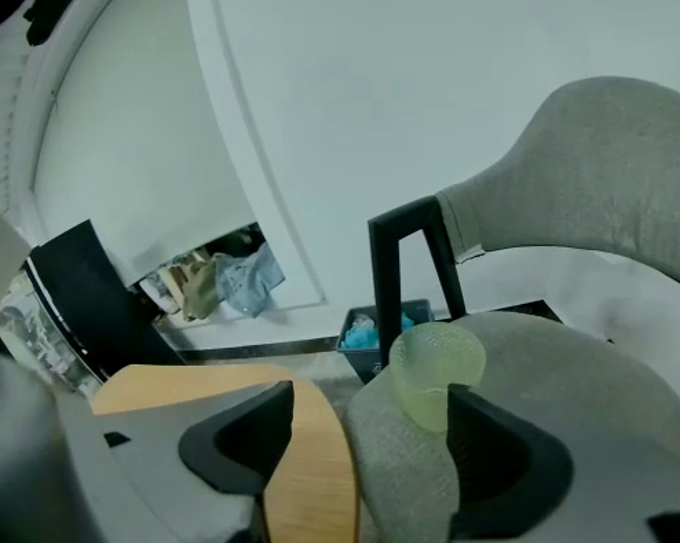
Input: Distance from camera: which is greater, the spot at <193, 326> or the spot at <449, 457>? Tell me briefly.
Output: The spot at <193, 326> is the more distant one.
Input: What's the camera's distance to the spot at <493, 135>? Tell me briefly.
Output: It's about 401 mm away.
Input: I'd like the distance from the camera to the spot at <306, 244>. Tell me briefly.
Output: I'd say 686 mm.
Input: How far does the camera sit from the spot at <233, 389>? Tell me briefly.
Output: It's about 314 mm away.
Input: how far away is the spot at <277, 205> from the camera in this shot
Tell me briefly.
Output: The spot at <277, 205> sits about 631 mm away.
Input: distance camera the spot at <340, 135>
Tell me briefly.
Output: Close to 507 mm.
